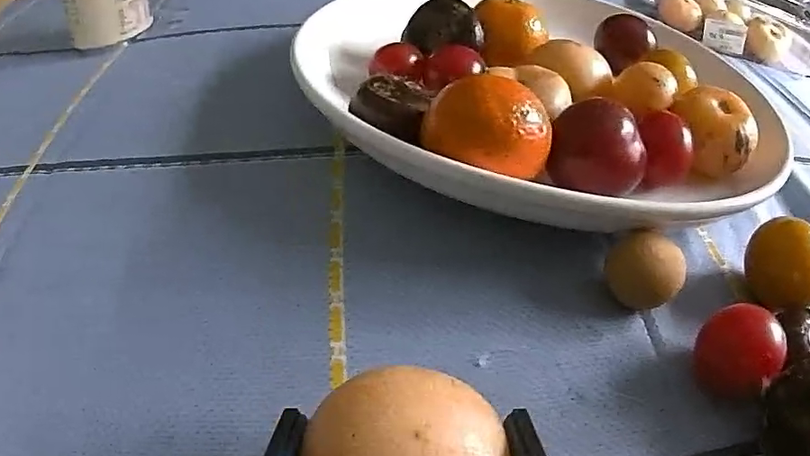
> Across the image, toward the orange fruit at (486, 123), which way does the white bowl at (337, 41) need to go? Left or right? Answer in JSON.
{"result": "right"}
> Benchmarked against the orange fruit at (486, 123), is the white bowl at (337, 41) farther or closer from the viewer's standpoint? Answer in JSON.
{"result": "farther"}
> Is the width of the orange fruit at (486, 123) under 59 millimetres? Answer in JSON.
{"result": true}
> Down or up in the picture: which way must the orange fruit at (486, 123) go to end up at the white bowl at (337, 41)? Answer in JSON.
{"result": "up"}
